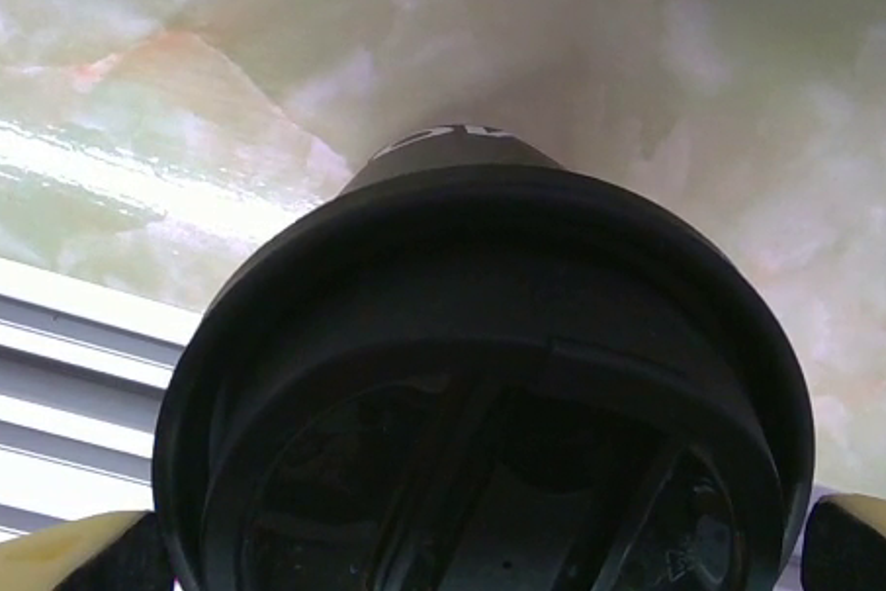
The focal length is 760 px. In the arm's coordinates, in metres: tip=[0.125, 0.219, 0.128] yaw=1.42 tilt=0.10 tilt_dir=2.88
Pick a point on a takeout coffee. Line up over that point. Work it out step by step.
Takeout coffee: pixel (487, 494)
Spot straight below the gripper: (487, 538)
Gap right in the picture ≈ 0.000 m
Gap up in the picture ≈ 0.011 m
Picture right, in the arm's axes = (cos(yaw), sin(yaw)) = (cos(1.42), sin(1.42)) = (0.150, 0.989)
Picture up, in the arm's axes = (-sin(yaw), cos(yaw)) = (-0.989, 0.150)
Move = gap right × picture right + gap up × picture up = 0.000 × (0.150, 0.989) + 0.011 × (-0.989, 0.150) = (-0.011, 0.002) m
Goal = tip + move = (0.125, 0.219) + (-0.011, 0.002) = (0.114, 0.221) m
Length of the move = √((-0.011)² + 0.002²) = 0.011 m
Lined up before moving (within 0.02 m)? 0.011 < 0.02, so yes
